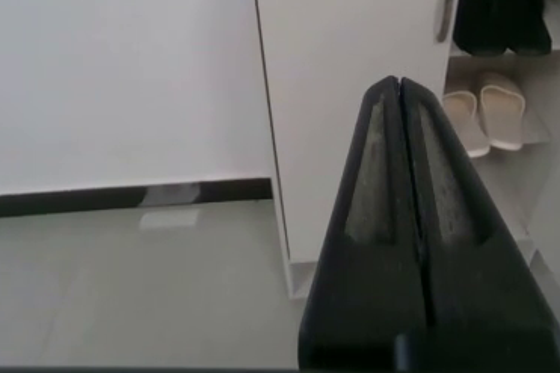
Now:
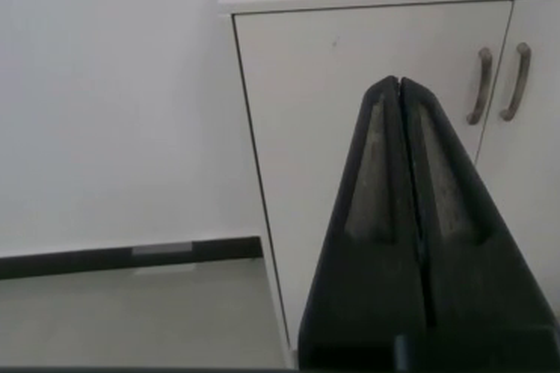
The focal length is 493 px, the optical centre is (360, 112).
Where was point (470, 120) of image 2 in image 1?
[438, 38]
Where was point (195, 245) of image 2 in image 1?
[209, 185]
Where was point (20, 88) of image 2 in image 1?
[59, 29]
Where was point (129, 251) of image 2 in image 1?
[145, 190]
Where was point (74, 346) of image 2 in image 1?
[98, 269]
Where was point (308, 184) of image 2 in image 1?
[307, 96]
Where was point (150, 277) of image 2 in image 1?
[164, 214]
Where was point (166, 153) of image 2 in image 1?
[183, 94]
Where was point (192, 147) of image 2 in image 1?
[205, 89]
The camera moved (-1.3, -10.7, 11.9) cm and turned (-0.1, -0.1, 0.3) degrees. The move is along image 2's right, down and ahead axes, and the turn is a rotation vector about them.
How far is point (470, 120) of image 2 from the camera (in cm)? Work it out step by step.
In image 1: (438, 38)
Lens distortion: small
Corrected for the turn = (438, 38) rotated by (0.1, 0.1, -0.3) degrees = (439, 37)
Shift in y = 37 - 120 = -83 px
Pixels from centre = 37 - 112 = -75 px
Depth = (focal length · move down - pixels from centre · move ahead) / shift = (493 · (-10.7) - (-75) · 11.9) / (-83) = (-5275.1 - (-892.5)) / (-83) = -4382.6 / (-83) = 52.8 cm
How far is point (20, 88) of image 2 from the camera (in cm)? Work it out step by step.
In image 1: (59, 29)
Lens distortion: too large to triangulate
Depth by eye ≈ 72.8 cm
